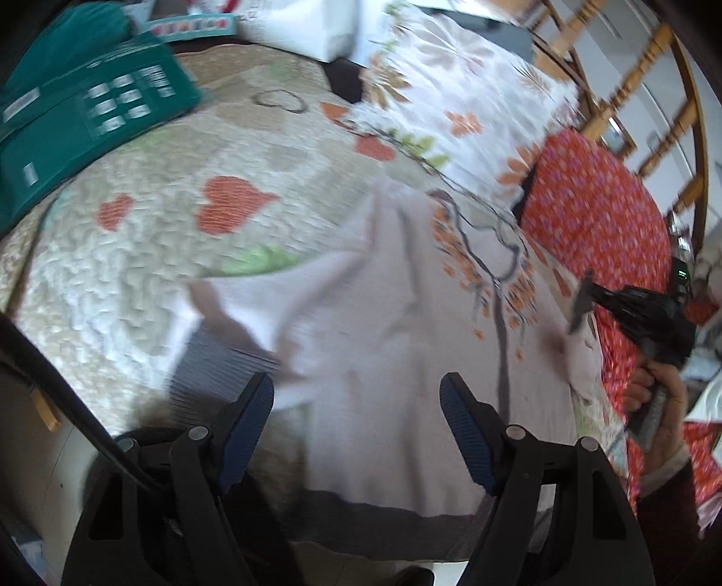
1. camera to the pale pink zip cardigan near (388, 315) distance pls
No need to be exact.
11 in
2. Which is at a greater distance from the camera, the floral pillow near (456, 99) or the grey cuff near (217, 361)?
the floral pillow
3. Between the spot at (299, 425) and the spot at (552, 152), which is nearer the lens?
the spot at (299, 425)
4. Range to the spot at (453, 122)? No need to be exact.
17 in
